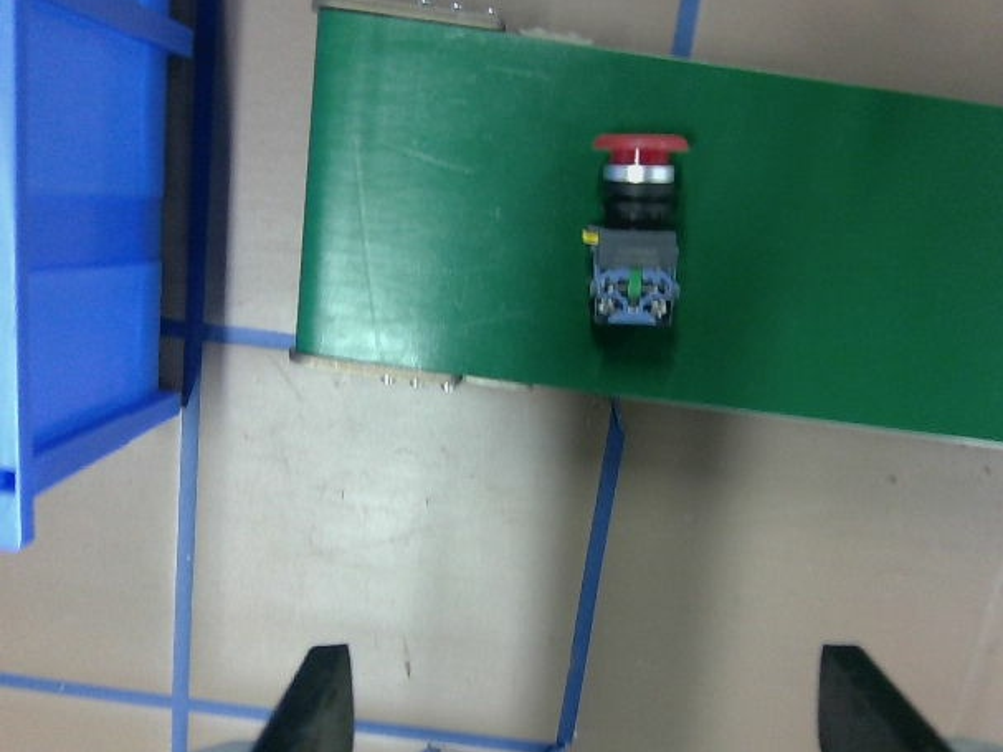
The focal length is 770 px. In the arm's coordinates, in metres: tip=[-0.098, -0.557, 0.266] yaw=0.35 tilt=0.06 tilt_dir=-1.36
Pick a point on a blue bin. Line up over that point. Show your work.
Blue bin: pixel (86, 50)
Going straight down, the gripper lands at: (562, 404)
Offset right in the image ≈ -0.196 m
Offset up in the image ≈ 0.171 m
Image right, in the arm's axes = (cos(yaw), sin(yaw)) = (cos(0.35), sin(0.35)) = (0.939, 0.343)
Image up, in the arm's axes = (-sin(yaw), cos(yaw)) = (-0.343, 0.939)
Move = offset right × image right + offset up × image up = -0.196 × (0.939, 0.343) + 0.171 × (-0.343, 0.939) = (-0.243, 0.093) m
New position = tip + move = (-0.098, -0.557) + (-0.243, 0.093) = (-0.341, -0.464) m
Length of the move = √((-0.243)² + 0.093²) = 0.260 m
Lined up before the move (within 0.02 m)? 0.260 ≥ 0.02, so no
